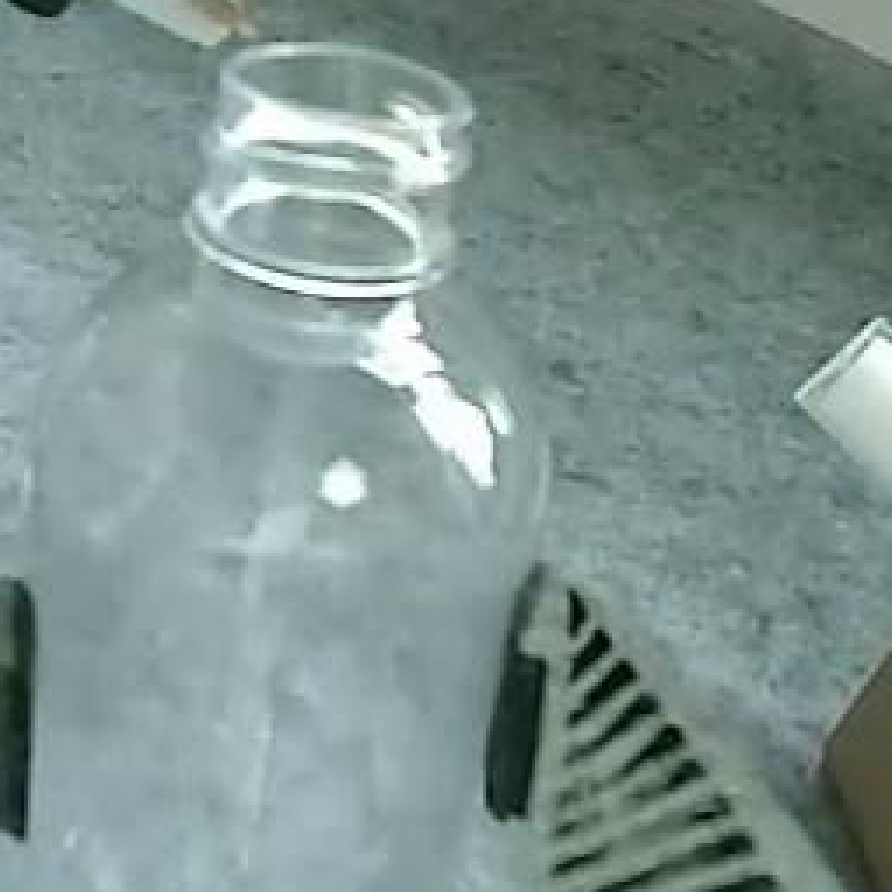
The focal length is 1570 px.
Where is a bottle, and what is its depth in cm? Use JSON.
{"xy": [285, 494], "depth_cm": 11.4}
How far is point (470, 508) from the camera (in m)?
0.116
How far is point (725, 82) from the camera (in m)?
0.414
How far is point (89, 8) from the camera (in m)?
0.373
